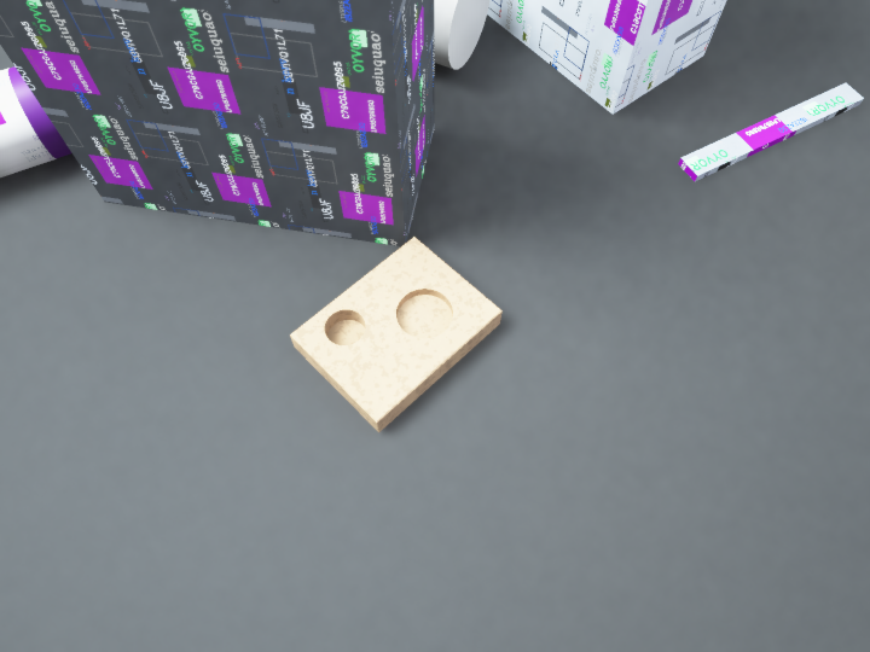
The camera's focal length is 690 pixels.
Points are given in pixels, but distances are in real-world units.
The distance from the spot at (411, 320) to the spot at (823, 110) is 0.252 metres.
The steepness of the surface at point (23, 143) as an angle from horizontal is 79 degrees.
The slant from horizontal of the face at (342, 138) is 90 degrees.
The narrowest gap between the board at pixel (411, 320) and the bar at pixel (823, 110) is 0.131 metres.
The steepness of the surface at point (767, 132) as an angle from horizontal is 0 degrees.
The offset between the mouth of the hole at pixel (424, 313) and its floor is 0.005 metres.
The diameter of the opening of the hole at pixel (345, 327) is 0.018 metres.
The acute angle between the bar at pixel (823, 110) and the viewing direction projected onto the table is 61 degrees.
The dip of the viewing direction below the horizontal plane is 62 degrees.
